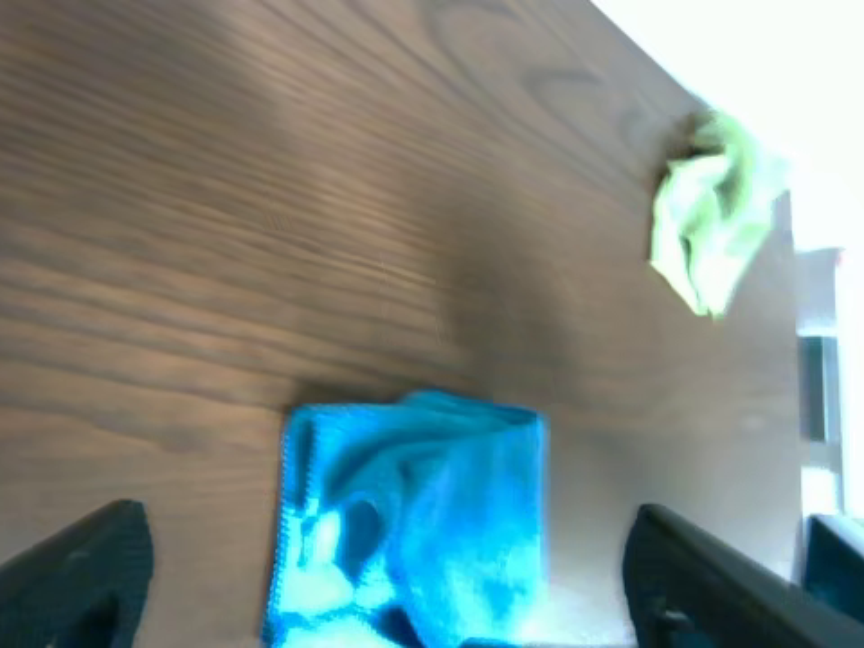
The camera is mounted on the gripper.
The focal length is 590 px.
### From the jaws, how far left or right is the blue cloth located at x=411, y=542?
Close to 1.3 cm to the right.

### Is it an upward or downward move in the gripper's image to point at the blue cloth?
The gripper should go down.

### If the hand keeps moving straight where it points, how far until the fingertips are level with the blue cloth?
11.0 cm more.

